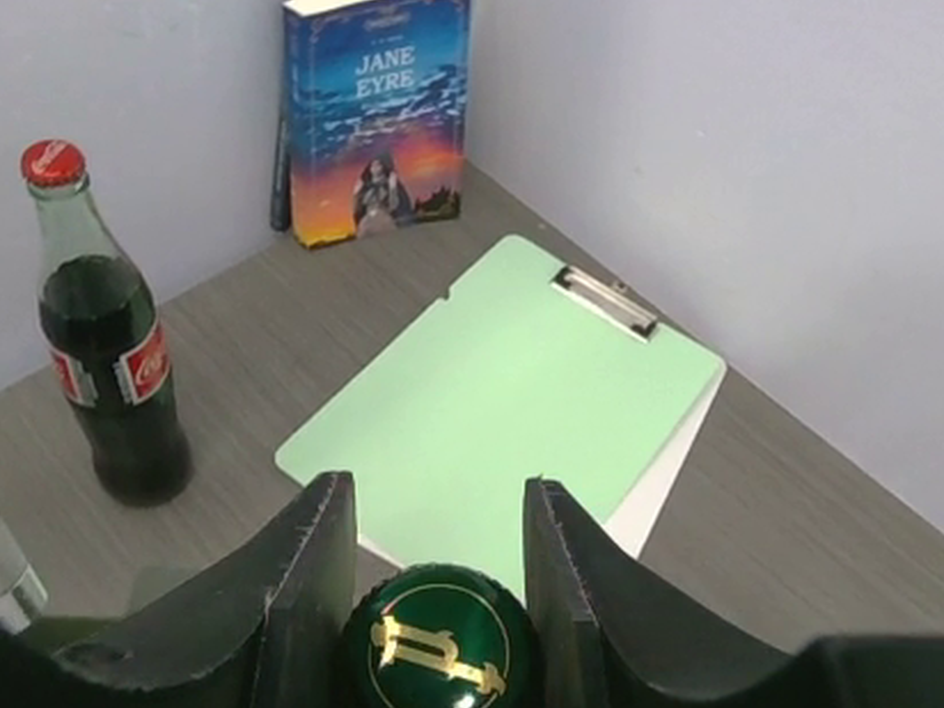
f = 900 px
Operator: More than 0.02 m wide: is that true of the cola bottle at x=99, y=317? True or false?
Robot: true
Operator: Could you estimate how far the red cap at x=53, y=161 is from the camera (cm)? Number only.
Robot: 40.3
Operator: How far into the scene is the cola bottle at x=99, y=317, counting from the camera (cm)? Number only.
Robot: 46.4
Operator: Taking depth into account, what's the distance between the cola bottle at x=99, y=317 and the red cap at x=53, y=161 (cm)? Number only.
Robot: 9.0
